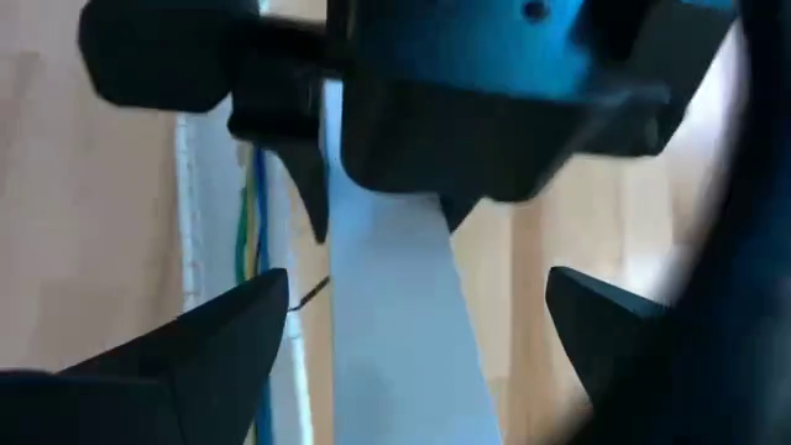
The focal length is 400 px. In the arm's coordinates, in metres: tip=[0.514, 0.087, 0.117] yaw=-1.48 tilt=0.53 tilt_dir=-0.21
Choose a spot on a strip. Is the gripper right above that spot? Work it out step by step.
Strip: at (389, 340)
Where the gripper would land: (411, 289)
Gap right in the picture: about -0.008 m
Gap up in the picture: about -0.015 m
Picture right, in the arm's axes = (cos(yaw), sin(yaw)) = (cos(-1.48), sin(-1.48)) = (0.091, -0.996)
Picture up, in the arm's axes = (-sin(yaw), cos(yaw)) = (0.996, 0.091)
Move = gap right * picture right + gap up * picture up = -0.008 * (0.091, -0.996) + (-0.015) * (0.996, 0.091) = (-0.016, 0.007) m
New position = tip + move = (0.514, 0.087) + (-0.016, 0.007) = (0.498, 0.094) m
Length of the move = sqrt((-0.016)^2 + 0.007^2) = 0.017 m
Lined up (within 0.02 m)? 0.017 < 0.02, so yes
